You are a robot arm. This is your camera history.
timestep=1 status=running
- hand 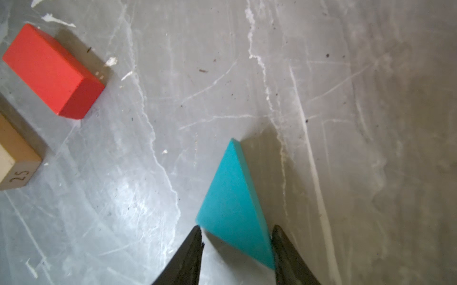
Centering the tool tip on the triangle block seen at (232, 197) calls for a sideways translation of 0.1 cm to the right.
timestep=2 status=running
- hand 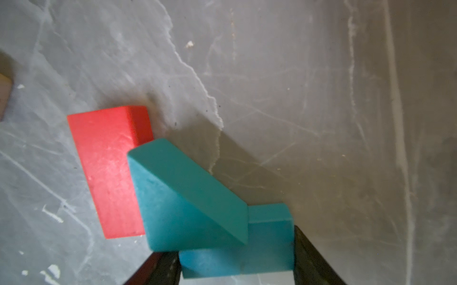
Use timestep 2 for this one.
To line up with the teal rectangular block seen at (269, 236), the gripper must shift right.
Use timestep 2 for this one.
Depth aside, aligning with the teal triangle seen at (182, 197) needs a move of 1.9 cm to the left and 4.3 cm up.
